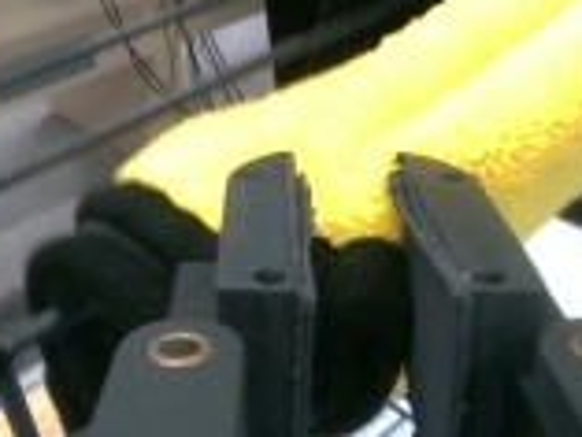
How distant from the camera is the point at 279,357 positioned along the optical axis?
0.235 ft

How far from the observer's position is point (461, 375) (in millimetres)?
67

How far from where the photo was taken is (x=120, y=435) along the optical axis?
5.3cm

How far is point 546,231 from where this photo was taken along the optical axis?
0.600m

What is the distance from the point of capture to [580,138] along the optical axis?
14.7 centimetres

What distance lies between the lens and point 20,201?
181.4cm

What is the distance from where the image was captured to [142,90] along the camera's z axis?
176.7 centimetres

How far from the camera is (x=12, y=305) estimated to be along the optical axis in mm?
1523

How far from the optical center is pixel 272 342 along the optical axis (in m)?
0.071
